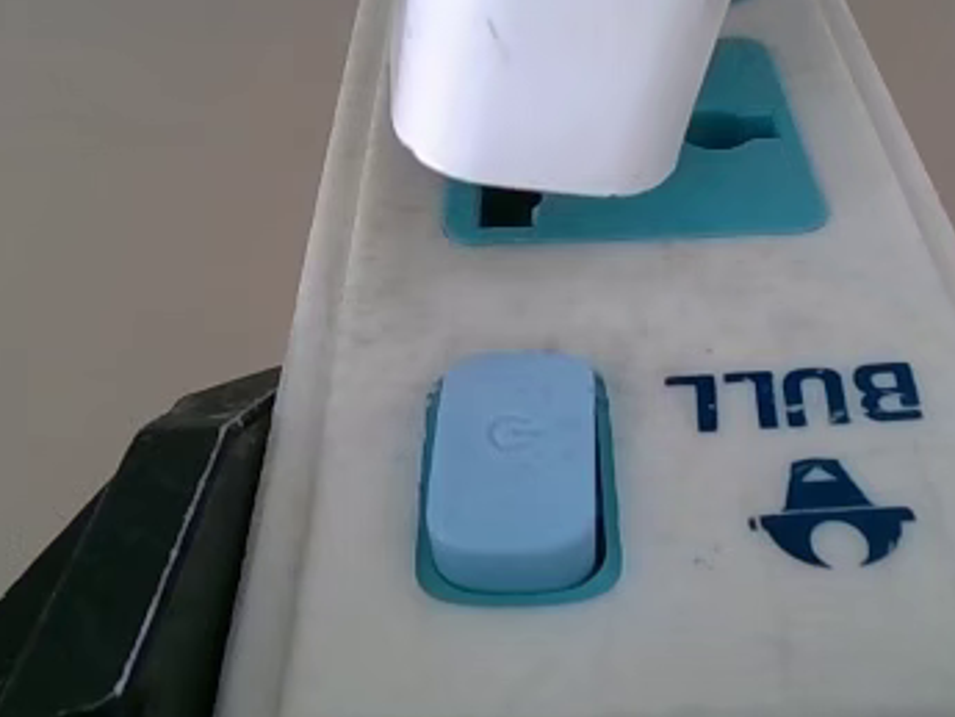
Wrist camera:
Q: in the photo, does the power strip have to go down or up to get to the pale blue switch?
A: Up.
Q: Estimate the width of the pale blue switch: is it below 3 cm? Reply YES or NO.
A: YES.
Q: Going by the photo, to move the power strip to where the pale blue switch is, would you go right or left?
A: Left.
